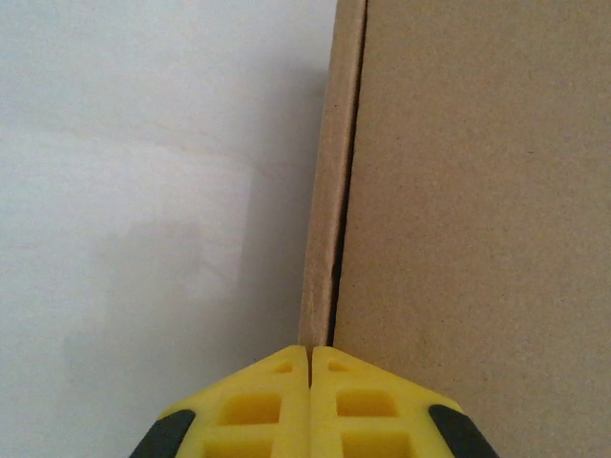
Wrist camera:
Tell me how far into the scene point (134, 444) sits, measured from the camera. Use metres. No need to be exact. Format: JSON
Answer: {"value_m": 0.12}
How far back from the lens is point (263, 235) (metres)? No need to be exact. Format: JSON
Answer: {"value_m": 0.13}
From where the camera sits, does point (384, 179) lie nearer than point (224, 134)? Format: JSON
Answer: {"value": true}
